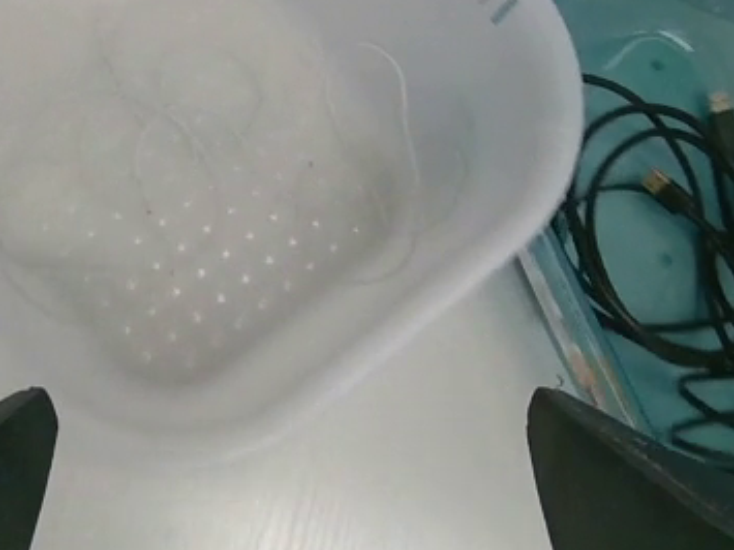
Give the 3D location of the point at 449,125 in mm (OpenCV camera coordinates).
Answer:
(42, -78, 433)

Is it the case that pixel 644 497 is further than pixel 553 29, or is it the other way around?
pixel 553 29

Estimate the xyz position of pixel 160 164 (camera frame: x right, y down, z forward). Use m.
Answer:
(-0.118, -0.063, 0.459)

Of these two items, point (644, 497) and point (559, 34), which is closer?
point (644, 497)

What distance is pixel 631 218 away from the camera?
0.533m

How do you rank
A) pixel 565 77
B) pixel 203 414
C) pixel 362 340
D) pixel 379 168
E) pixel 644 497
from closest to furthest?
pixel 644 497
pixel 362 340
pixel 565 77
pixel 203 414
pixel 379 168

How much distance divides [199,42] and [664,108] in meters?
0.274

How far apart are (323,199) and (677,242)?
23.2 cm

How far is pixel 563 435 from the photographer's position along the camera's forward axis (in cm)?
13.4

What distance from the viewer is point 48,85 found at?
0.452 meters

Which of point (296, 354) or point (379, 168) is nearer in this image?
point (296, 354)

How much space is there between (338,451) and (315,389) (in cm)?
14.9

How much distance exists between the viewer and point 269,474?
44.1cm

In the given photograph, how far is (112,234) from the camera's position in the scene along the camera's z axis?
44.3 cm

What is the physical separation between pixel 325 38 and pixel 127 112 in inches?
4.87

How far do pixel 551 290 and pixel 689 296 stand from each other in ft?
0.502

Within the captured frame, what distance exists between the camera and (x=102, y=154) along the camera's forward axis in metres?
0.452

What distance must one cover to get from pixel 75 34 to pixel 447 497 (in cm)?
34.3

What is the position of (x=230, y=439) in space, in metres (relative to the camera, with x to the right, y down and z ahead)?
(-0.051, 0.062, 0.299)

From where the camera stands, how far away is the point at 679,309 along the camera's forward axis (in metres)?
0.527

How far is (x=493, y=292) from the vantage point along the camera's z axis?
0.499 meters

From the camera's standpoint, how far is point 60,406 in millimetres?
283

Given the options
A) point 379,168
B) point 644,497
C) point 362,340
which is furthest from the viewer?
point 379,168
